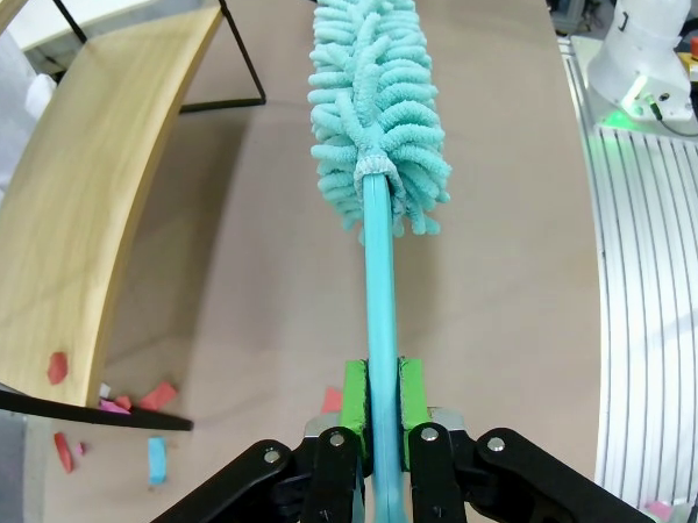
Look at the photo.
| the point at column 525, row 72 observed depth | 19.1 in |
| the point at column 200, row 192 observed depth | 19.0 in |
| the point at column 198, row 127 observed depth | 20.7 in |
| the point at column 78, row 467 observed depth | 14.8 in |
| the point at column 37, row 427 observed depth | 15.8 in |
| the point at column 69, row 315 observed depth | 10.3 in |
